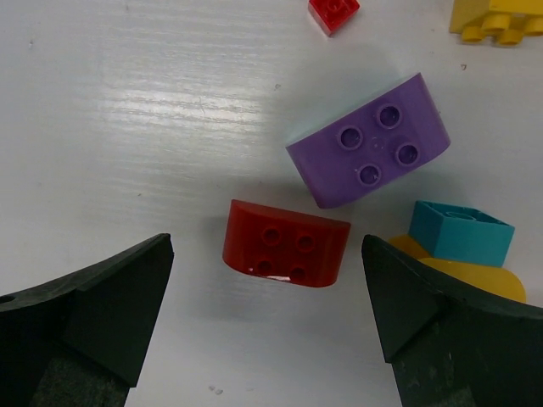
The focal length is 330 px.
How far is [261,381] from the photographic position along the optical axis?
19.8 centimetres

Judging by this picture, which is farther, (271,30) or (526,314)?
(271,30)

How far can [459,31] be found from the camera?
5.83 inches

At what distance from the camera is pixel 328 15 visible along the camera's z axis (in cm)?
14.5

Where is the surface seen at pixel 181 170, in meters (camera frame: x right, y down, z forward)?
(-0.050, -0.016, 0.170)

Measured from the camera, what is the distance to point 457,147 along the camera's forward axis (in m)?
0.163

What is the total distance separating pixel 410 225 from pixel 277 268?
73 millimetres

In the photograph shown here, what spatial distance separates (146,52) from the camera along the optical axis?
0.517ft

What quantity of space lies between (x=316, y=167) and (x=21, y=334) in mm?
104

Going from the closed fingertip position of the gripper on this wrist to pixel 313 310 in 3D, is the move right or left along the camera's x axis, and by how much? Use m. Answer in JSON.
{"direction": "right", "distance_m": 0.025}

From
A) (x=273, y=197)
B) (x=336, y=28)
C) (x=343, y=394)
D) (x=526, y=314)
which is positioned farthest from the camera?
(x=343, y=394)

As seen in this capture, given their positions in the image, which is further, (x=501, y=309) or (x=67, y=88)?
(x=67, y=88)

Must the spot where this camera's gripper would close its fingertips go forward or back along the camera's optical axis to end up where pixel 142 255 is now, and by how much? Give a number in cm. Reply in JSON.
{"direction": "back", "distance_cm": 2.9}

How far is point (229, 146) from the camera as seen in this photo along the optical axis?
167mm

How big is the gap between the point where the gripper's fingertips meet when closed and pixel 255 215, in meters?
0.015

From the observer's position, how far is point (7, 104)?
0.543ft

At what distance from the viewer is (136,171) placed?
0.562 feet

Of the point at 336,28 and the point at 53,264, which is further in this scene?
the point at 53,264

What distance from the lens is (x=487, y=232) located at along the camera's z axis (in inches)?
5.57

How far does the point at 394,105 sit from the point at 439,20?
2.53 inches

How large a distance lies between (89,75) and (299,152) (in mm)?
112

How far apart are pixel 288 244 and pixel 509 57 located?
135 mm

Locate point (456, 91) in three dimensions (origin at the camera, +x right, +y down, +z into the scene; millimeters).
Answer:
(85, -52, 158)

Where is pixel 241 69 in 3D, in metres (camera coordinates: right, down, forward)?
(-0.018, -0.063, 0.158)

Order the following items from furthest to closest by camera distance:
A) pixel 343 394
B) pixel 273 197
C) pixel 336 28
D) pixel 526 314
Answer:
pixel 343 394
pixel 273 197
pixel 336 28
pixel 526 314

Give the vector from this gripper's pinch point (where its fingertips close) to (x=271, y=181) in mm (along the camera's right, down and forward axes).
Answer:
(2, -29, 21)

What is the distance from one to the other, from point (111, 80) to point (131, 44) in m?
0.020
